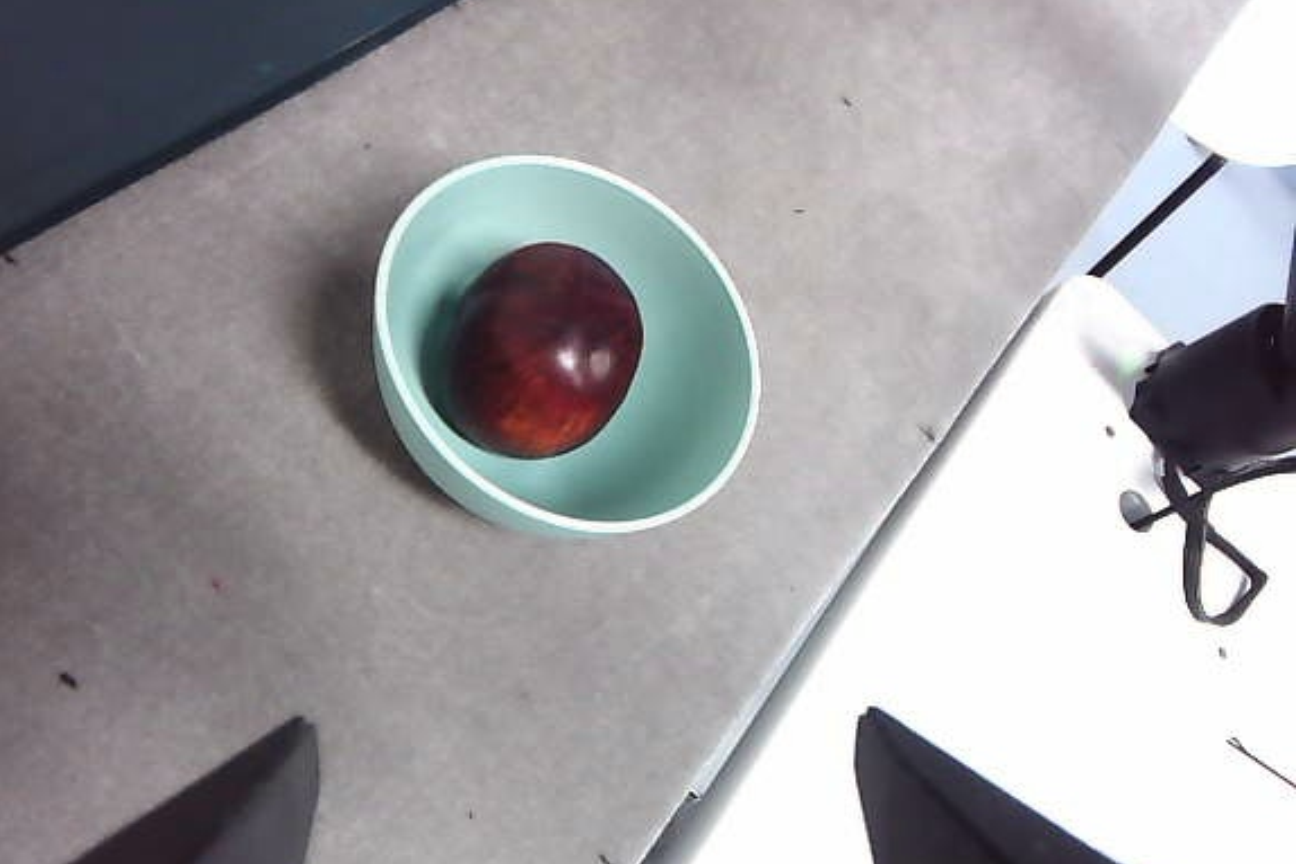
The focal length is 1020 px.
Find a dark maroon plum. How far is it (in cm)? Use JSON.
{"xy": [545, 341], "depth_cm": 28.5}
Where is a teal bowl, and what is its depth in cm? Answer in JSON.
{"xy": [671, 447], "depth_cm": 32.7}
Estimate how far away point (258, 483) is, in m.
0.300
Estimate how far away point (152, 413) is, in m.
0.293
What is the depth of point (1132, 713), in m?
0.407
